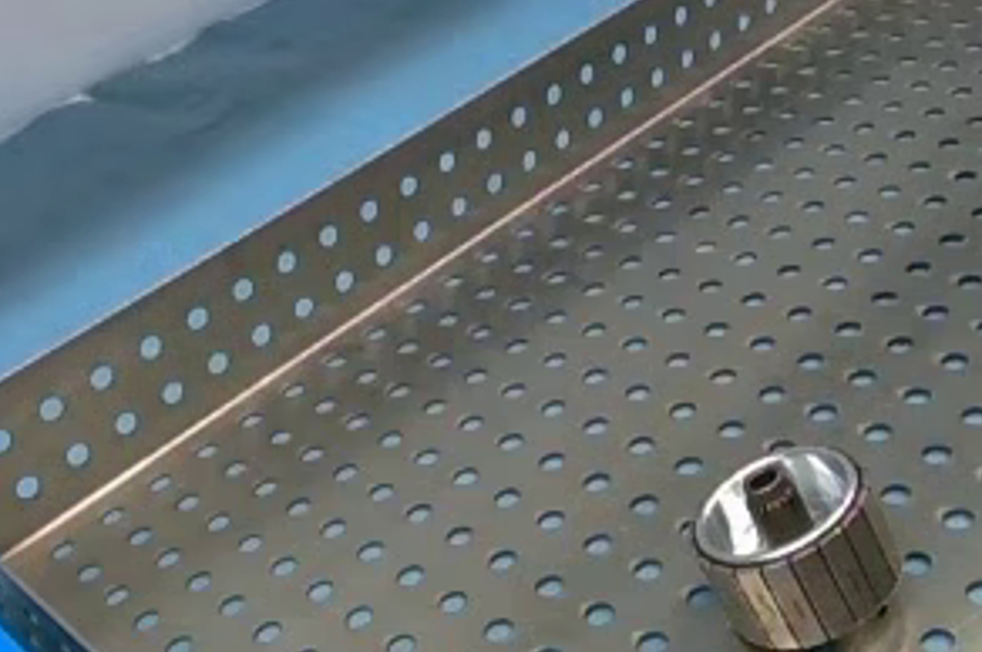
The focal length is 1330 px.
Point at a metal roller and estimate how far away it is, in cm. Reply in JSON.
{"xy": [798, 552], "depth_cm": 23.7}
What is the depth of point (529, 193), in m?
0.411
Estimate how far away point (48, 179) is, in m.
0.503
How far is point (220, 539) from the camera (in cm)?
31.7
